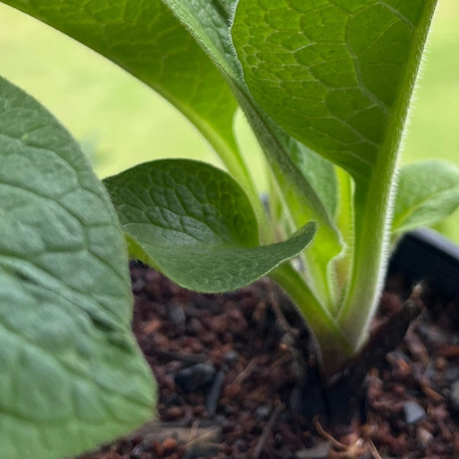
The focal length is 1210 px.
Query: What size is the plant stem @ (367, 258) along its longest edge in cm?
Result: ~5.0 centimetres
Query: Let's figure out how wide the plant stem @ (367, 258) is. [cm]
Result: ~1.0 centimetres
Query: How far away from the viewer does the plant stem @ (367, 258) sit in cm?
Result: ~34.3 centimetres
